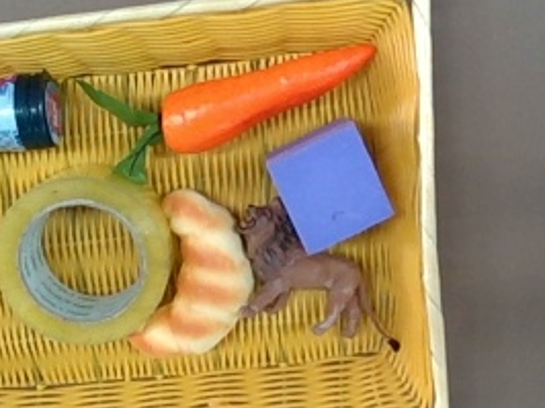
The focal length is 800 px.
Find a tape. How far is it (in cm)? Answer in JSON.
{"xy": [68, 314], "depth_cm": 51.7}
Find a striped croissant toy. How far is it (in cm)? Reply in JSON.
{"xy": [214, 281], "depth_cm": 51.8}
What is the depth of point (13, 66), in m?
0.49
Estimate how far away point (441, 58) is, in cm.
52.7
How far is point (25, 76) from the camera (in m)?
0.49
